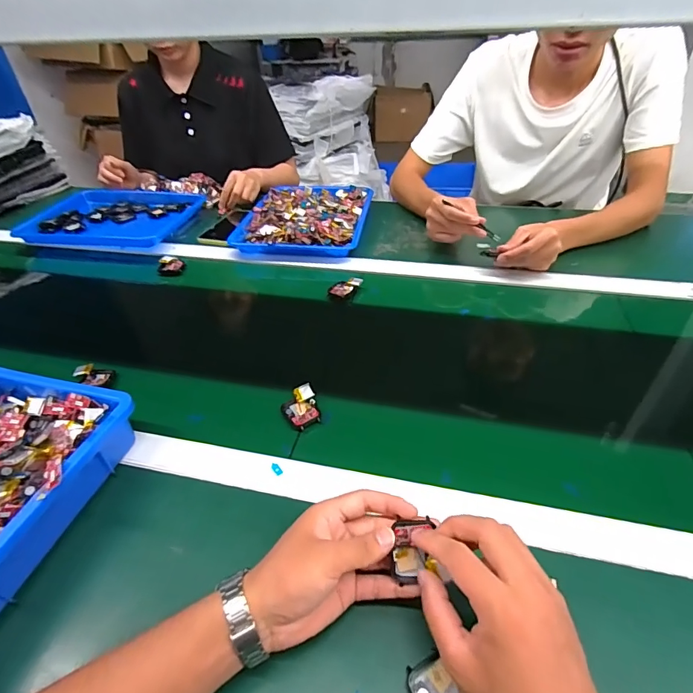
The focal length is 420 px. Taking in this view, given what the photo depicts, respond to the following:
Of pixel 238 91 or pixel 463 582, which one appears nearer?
pixel 463 582

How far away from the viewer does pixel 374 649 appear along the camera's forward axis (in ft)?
1.030

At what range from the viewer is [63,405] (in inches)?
17.32

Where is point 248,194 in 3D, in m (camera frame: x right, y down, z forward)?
(-0.214, -0.333, 0.921)

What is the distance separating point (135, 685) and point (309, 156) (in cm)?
146.3

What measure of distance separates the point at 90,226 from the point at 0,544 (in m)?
0.712

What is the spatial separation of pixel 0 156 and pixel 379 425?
3.356 ft

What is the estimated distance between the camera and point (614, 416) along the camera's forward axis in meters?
0.935

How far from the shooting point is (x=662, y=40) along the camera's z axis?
2.300 ft

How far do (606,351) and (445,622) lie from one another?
2.779ft

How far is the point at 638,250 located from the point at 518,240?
272mm

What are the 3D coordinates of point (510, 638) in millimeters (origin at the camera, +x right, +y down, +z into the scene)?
(93, 166, 239)

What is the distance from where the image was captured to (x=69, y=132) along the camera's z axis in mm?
1871

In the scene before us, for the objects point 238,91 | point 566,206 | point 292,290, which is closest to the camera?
point 292,290

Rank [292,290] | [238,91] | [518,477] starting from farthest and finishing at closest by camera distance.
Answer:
1. [238,91]
2. [292,290]
3. [518,477]

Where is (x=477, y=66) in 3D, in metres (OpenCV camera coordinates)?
(0.252, -0.537, 0.810)

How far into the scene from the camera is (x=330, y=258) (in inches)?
30.13

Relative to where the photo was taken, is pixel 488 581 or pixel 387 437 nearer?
pixel 488 581

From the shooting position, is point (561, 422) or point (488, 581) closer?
point (488, 581)

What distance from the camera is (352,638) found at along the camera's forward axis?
320 mm

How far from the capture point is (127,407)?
42.7 centimetres

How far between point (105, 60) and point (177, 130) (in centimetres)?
101.7

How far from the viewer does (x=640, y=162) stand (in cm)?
76.7
